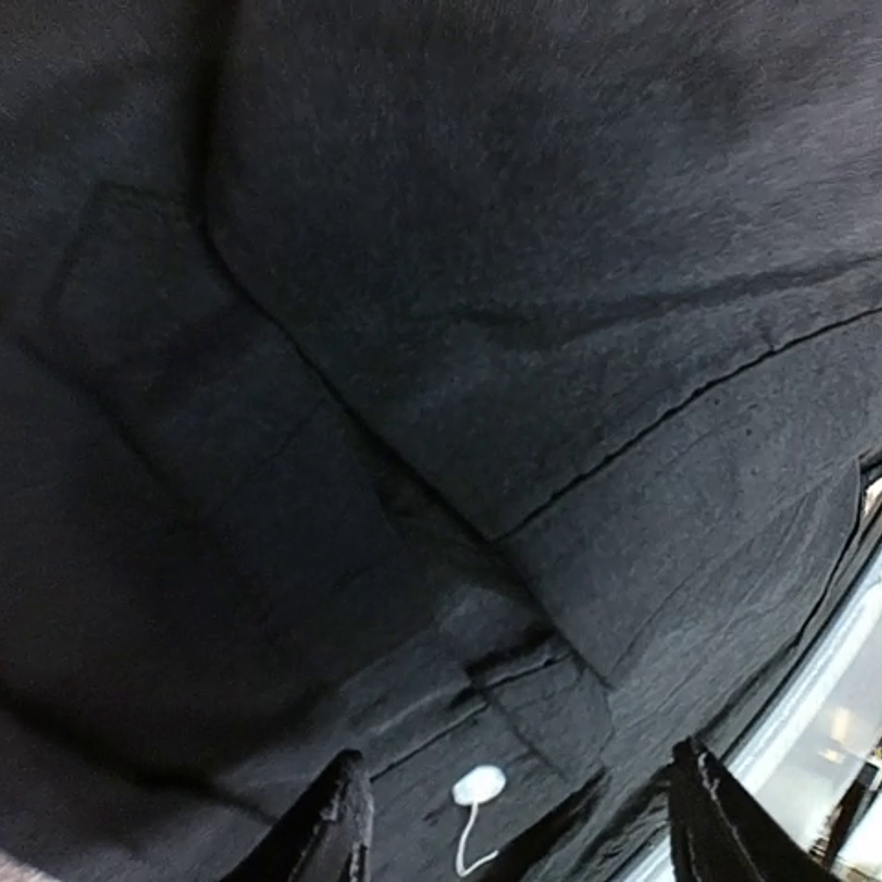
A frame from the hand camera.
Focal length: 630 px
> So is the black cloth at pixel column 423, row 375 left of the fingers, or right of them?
The lateral correction needed for the black cloth at pixel column 423, row 375 is to the left.
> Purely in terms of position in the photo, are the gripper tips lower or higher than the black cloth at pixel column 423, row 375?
The gripper tips are lower in the photo.
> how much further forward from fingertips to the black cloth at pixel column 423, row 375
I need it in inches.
In the pointing direction, the distance still to close between the jaws and the black cloth at pixel column 423, row 375 is 1.1 in.
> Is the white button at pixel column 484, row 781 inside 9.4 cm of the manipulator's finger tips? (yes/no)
Yes
